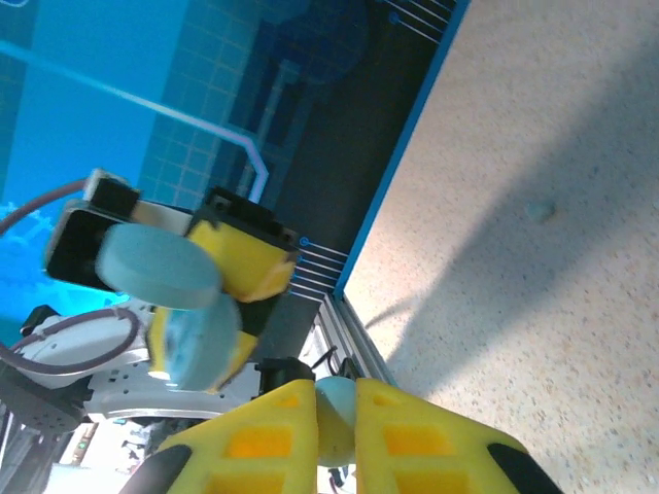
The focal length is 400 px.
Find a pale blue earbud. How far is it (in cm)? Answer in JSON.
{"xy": [336, 420], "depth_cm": 8.3}
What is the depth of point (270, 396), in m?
0.081
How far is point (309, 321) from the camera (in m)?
0.854
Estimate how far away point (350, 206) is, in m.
0.793
